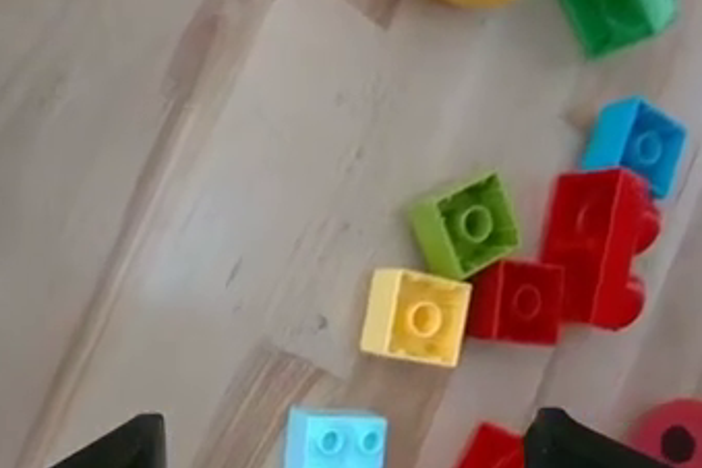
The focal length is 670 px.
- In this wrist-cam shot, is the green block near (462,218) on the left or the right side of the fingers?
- right
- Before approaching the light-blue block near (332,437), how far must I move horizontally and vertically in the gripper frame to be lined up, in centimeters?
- 0.8 cm to the right, then 6.5 cm down
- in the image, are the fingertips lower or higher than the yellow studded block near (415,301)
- lower
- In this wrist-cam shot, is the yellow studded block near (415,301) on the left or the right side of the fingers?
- right
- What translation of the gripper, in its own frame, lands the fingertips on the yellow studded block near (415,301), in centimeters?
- 3.9 cm to the right, then 2.2 cm down, then 13.9 cm forward
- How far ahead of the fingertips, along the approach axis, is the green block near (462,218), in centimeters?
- 15.0 cm
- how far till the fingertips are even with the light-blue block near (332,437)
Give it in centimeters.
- 11.4 cm
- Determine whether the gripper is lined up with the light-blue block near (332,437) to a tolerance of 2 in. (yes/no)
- no
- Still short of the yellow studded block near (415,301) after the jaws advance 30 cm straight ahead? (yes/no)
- no
